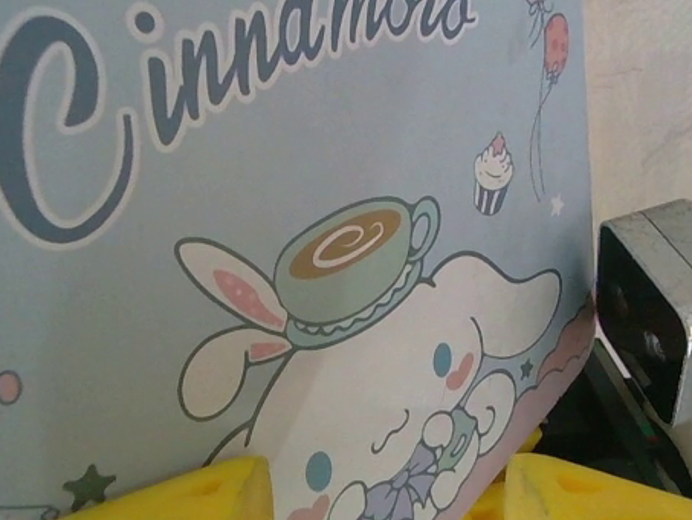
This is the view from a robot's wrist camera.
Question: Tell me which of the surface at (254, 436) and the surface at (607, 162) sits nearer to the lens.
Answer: the surface at (254, 436)

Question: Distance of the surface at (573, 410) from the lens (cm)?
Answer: about 17.9 centimetres

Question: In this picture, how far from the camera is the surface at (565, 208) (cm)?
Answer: about 14.7 centimetres

